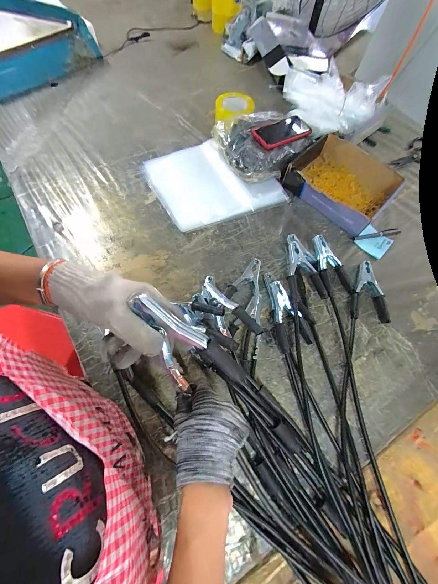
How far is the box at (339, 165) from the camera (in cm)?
65.7
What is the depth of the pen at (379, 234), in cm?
62.4
